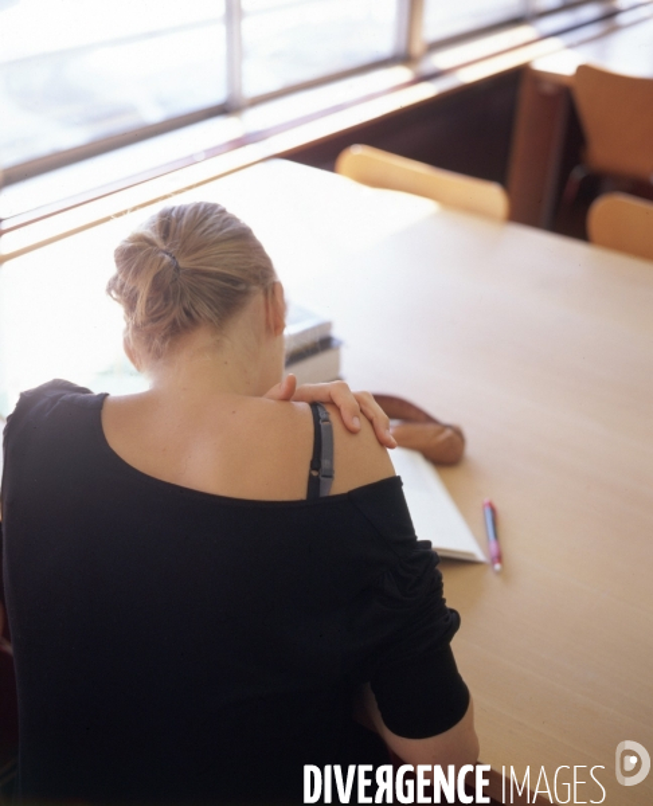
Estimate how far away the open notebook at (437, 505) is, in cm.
118.1
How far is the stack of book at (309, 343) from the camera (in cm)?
138.8
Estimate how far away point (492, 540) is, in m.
1.159
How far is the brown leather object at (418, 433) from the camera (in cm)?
128.5
